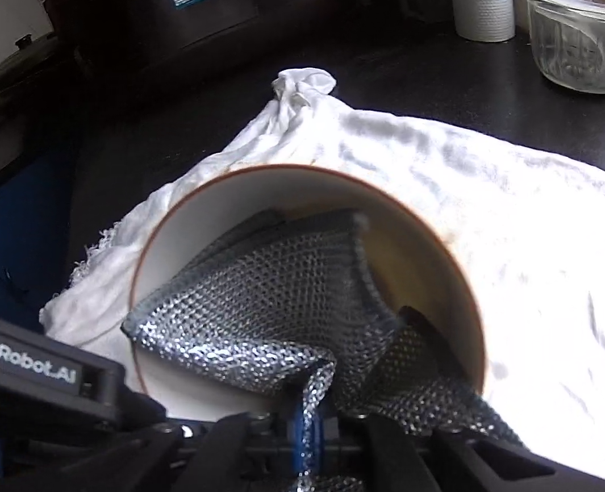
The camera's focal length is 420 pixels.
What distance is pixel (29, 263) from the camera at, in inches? Around 27.4 inches.
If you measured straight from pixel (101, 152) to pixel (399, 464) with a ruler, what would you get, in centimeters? The distance is about 46.6 centimeters.
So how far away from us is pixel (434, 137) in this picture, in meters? I'd say 0.272 meters.
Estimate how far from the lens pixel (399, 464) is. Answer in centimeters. Roughly 6.8 centimeters from the viewpoint.
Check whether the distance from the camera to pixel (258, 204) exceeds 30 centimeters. No.
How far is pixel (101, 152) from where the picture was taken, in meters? Pixel (101, 152) sits about 0.437 meters away.
